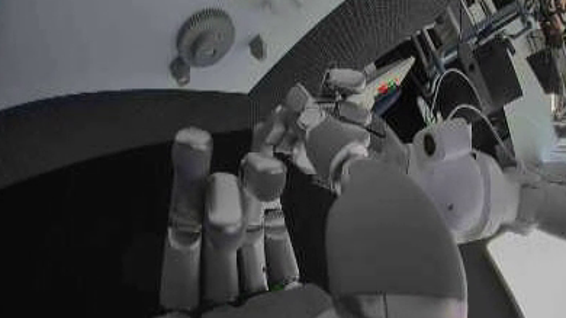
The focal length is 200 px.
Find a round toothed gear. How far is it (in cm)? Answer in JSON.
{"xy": [205, 37], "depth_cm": 15.4}
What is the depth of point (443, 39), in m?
1.441
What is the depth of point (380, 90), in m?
1.519
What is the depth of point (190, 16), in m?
0.138
